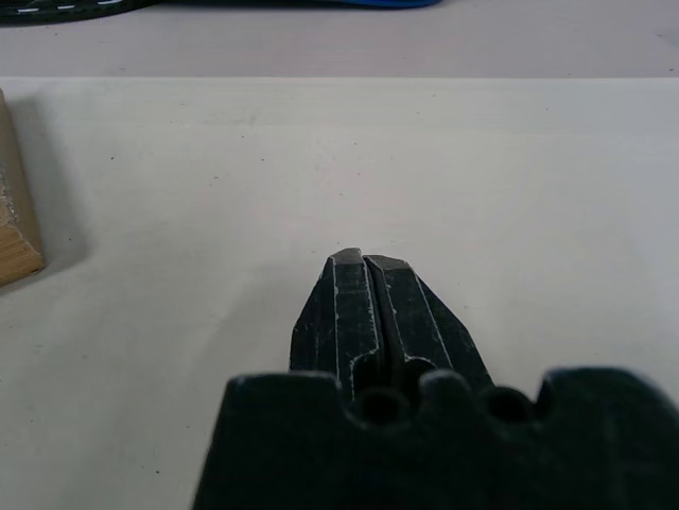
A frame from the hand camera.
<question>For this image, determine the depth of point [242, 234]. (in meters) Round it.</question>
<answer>0.15 meters</answer>
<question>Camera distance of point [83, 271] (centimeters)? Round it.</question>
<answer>14 centimeters</answer>
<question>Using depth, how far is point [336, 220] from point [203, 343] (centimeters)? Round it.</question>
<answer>6 centimeters</answer>
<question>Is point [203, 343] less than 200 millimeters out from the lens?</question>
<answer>yes</answer>
